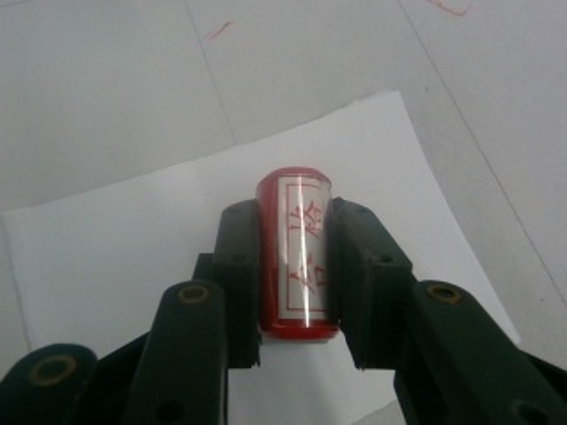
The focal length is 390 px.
Range to the red stamp at (x=293, y=257)? Tell me briefly.
Its depth is about 90 millimetres.
Straight-line distance, the surface at (x=504, y=261) to the red stamp at (x=293, y=257)? Tell me briefly.
approx 95 millimetres
Need depth of the surface at (x=360, y=133) from the camera. Tell me briefly.
Maybe 147 millimetres.
